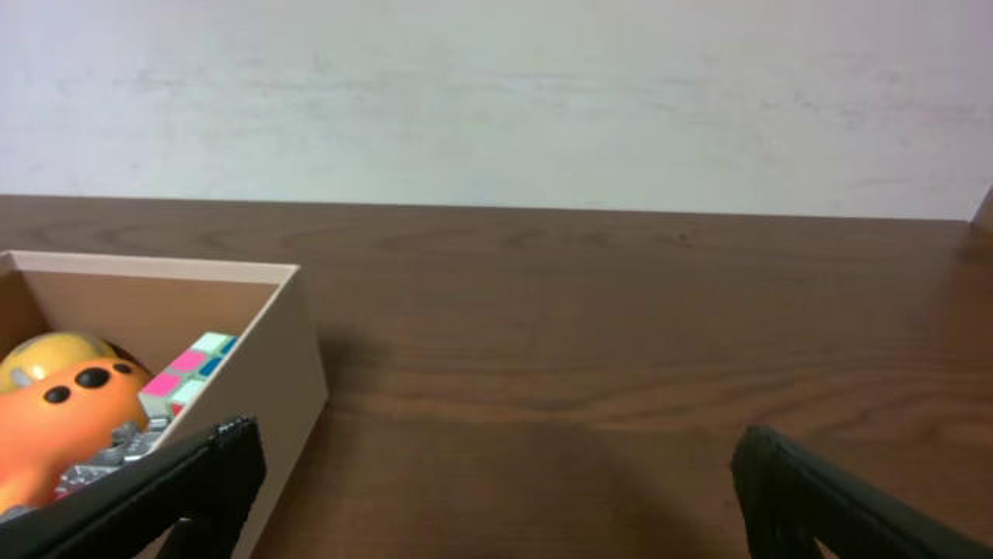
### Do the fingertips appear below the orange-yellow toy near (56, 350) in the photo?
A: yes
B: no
A: yes

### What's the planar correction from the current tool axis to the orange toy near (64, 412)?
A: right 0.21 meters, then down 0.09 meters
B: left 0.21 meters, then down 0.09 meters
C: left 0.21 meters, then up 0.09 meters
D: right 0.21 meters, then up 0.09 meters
B: left 0.21 meters, then down 0.09 meters

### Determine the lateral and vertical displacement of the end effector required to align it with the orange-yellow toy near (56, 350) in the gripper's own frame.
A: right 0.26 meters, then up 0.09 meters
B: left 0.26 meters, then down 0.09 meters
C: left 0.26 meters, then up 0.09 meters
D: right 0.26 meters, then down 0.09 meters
B: left 0.26 meters, then down 0.09 meters

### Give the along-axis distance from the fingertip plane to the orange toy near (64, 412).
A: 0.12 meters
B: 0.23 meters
A: 0.12 meters

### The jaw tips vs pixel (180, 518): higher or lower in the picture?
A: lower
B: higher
B: higher

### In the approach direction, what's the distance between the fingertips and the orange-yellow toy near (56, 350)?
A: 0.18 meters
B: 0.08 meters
A: 0.18 meters

